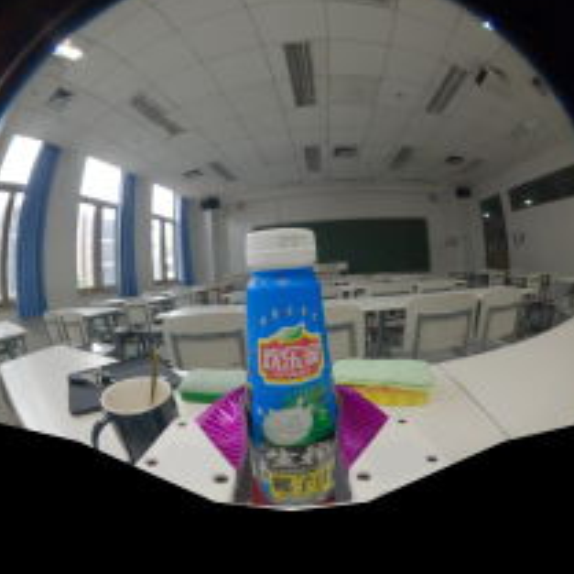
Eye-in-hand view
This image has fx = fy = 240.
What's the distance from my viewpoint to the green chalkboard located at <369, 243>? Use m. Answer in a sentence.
The range from the camera to the green chalkboard located at <369, 243> is 5.39 metres.
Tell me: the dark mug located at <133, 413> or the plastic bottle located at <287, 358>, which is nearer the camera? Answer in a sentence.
Of the dark mug located at <133, 413> and the plastic bottle located at <287, 358>, the one in front from the camera's view is the plastic bottle.
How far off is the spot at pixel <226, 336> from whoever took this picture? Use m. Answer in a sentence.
From the lens, the spot at pixel <226, 336> is about 1.00 metres away.
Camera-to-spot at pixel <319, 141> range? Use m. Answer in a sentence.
The scene depth at the spot at pixel <319, 141> is 3.23 metres.
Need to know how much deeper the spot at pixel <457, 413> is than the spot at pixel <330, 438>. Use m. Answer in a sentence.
Relative to the spot at pixel <330, 438>, the spot at pixel <457, 413> is further back by 0.12 metres.
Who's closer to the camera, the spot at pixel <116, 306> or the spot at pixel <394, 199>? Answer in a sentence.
Comparing the spot at pixel <116, 306> with the spot at pixel <394, 199>, the nearer to the camera is the spot at pixel <116, 306>.
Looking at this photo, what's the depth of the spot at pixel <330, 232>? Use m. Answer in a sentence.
The distance from the camera to the spot at pixel <330, 232> is 5.53 metres.
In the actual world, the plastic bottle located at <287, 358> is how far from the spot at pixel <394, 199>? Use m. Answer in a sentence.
As the crow flies, the plastic bottle located at <287, 358> to the spot at pixel <394, 199> is 6.29 metres.
